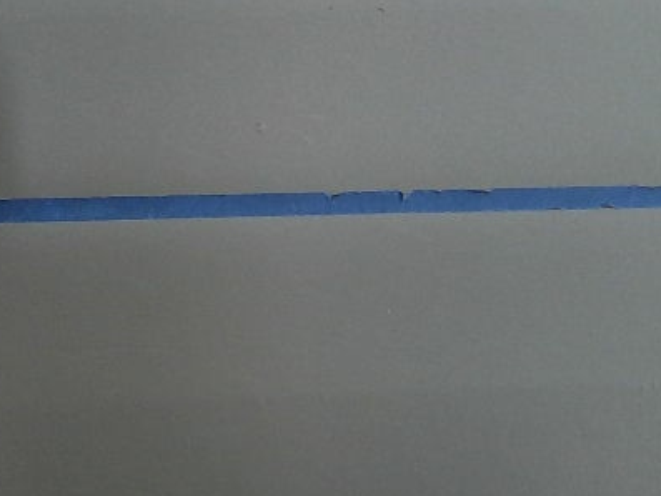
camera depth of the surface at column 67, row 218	31.8 centimeters
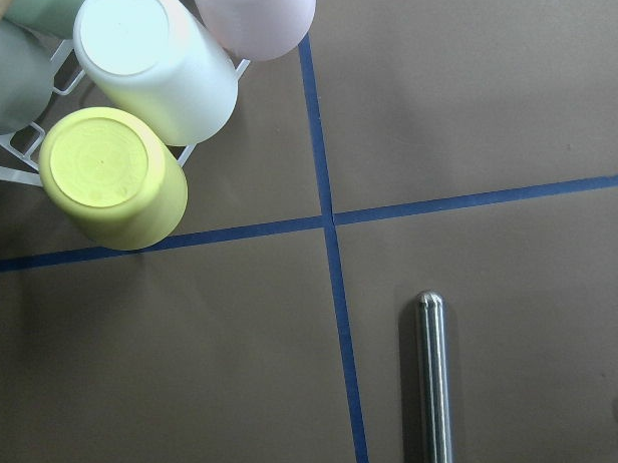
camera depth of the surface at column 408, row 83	38.4 centimeters
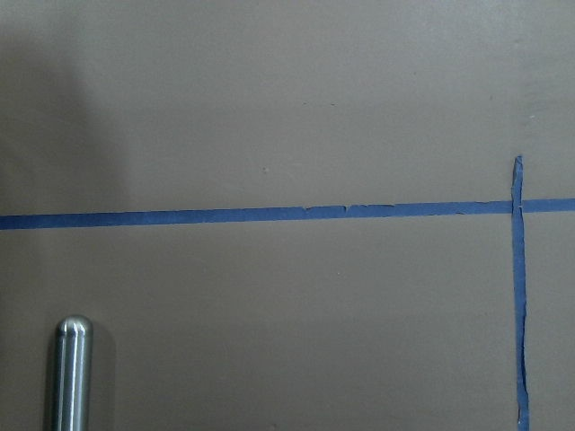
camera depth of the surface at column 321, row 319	31.5 centimeters
